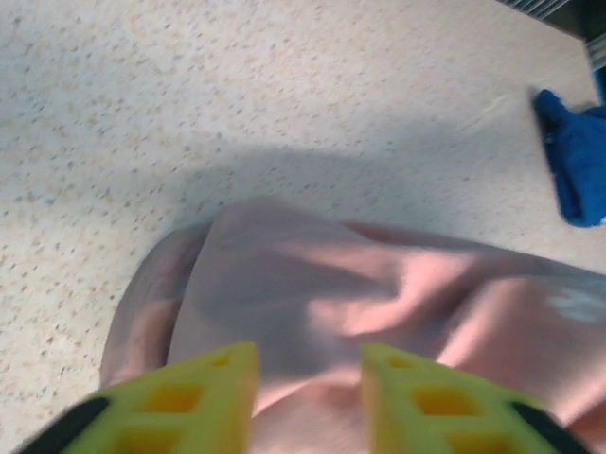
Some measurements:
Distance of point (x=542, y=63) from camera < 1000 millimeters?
yes
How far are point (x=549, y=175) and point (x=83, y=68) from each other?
about 537 millimeters
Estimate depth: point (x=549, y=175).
about 488 millimeters
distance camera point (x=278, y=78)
about 311 millimeters
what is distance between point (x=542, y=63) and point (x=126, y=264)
about 631 millimeters
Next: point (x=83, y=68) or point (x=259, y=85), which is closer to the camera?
point (x=83, y=68)
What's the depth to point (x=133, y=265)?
about 227 millimeters
